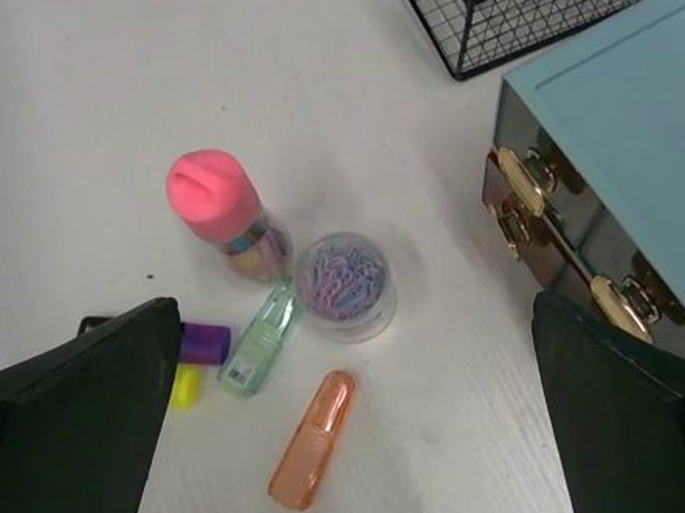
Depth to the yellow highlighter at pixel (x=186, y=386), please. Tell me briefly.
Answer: 39.9 cm from the camera.
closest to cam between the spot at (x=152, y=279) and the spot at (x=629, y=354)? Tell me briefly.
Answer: Should be the spot at (x=629, y=354).
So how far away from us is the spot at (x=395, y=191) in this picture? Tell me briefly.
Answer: 43.8 cm, roughly.
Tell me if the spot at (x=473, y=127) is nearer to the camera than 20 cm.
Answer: Nope
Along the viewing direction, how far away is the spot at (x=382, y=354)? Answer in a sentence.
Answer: It's 40.2 cm away.
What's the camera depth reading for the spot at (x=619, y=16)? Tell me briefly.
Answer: 28.9 cm from the camera.
